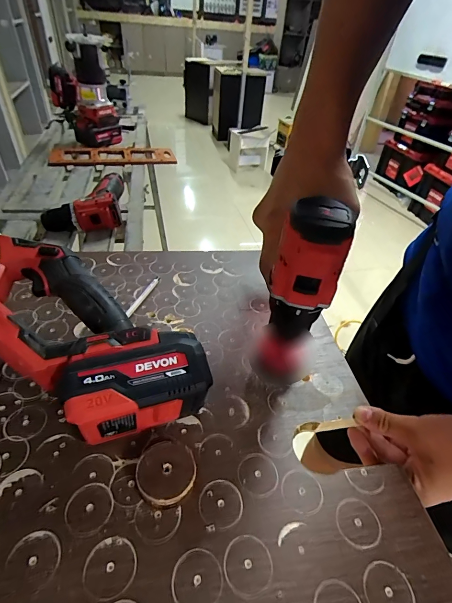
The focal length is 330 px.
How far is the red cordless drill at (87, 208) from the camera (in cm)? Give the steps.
Opposite edges: (44, 230), (124, 182)
Physical size ≈ 17.8 cm
Size in the image = √((124 - 44)² + (230 - 182)²) = 93 px
Depth = focal length × physical size / size in the image = 330 × 17.8 / 93 = 63.2 cm
